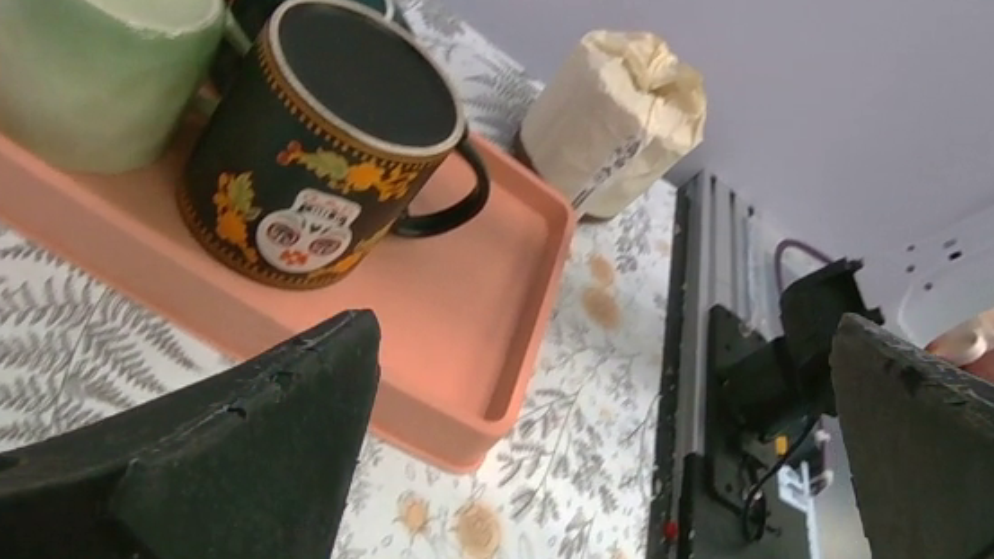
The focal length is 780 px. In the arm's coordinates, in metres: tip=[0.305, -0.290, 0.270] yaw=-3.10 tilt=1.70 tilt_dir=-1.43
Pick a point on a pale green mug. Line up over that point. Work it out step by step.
Pale green mug: pixel (97, 36)
Going straight down, the gripper lands: below the image
Error right in the image ≈ -0.144 m
Error up in the image ≈ 0.190 m
Image right, in the arm's axes = (cos(yaw), sin(yaw)) = (cos(-3.10), sin(-3.10)) = (-0.999, -0.042)
Image up, in the arm's axes = (-sin(yaw), cos(yaw)) = (0.042, -0.999)
Move = error right × image right + error up × image up = -0.144 × (-0.999, -0.042) + 0.190 × (0.042, -0.999) = (0.152, -0.184) m
New position = tip + move = (0.305, -0.290) + (0.152, -0.184) = (0.457, -0.474) m
Distance to move = √(0.152² + (-0.184)²) = 0.239 m
Lined up before moving (within 0.02 m)? 0.239 ≥ 0.02, so no
